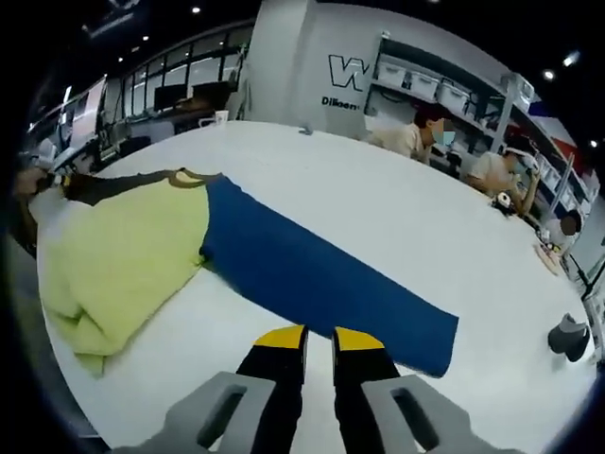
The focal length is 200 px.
Give me the depth of the point at column 319, row 160.

Somewhere near 53.7 cm.

What's the distance between the point at column 292, row 179 and the point at column 319, row 160?

17.2 cm

closer one? the point at column 375, row 346 / the point at column 318, row 375

That would be the point at column 375, row 346.

The point at column 281, row 263 is how far from the camera?

Roughly 22.5 cm from the viewpoint.

Need depth of the point at column 171, row 334 from the camera.

About 13.4 cm.

Estimate the distance from the camera to the point at column 440, row 290.

Its depth is about 22.7 cm.

Check whether the distance from the camera to the point at column 292, row 179 is below 30 cm.

no

